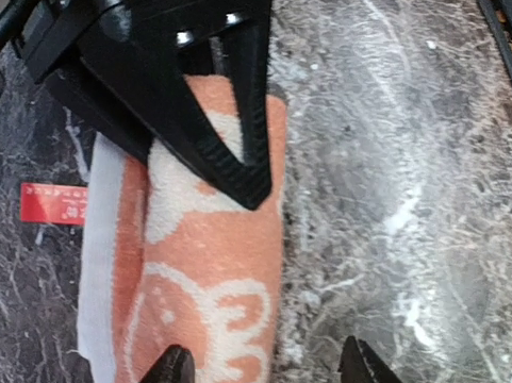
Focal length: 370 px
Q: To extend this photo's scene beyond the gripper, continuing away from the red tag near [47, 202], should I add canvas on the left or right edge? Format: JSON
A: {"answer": "right"}
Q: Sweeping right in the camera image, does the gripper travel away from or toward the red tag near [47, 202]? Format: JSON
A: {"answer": "away from"}
